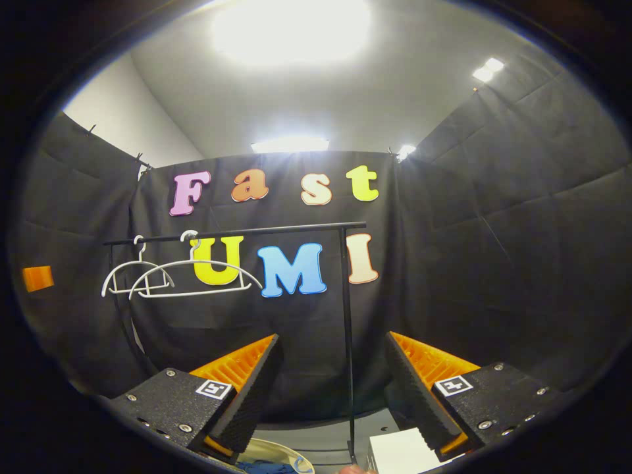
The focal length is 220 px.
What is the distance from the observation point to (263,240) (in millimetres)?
1125

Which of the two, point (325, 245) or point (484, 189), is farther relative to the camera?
point (325, 245)

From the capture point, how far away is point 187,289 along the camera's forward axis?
952 millimetres

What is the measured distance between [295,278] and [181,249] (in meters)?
0.689

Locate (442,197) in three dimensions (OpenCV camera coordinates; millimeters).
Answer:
(589, -215, 849)

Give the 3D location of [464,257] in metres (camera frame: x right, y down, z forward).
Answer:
(0.594, 0.089, 0.691)

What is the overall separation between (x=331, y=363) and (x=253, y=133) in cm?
324.7

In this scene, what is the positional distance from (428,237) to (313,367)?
0.977 metres

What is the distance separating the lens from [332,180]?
4.115 ft

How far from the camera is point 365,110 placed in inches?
91.01

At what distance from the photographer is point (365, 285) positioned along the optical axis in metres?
1.074

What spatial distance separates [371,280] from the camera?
1082 mm

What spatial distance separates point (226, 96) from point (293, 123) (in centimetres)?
111.1

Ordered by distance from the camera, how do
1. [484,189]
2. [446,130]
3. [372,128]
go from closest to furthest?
[484,189]
[446,130]
[372,128]

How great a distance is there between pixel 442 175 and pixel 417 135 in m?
2.684

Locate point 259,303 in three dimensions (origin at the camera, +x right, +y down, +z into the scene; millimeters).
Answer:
(-295, 383, 1012)

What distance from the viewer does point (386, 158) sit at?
1336 millimetres

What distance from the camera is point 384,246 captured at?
1.140 m

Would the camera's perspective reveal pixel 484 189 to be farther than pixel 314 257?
No

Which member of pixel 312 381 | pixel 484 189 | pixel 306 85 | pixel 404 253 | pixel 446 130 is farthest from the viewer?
pixel 306 85

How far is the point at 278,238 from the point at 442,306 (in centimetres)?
91.7

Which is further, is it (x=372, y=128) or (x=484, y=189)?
(x=372, y=128)

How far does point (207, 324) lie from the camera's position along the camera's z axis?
902mm
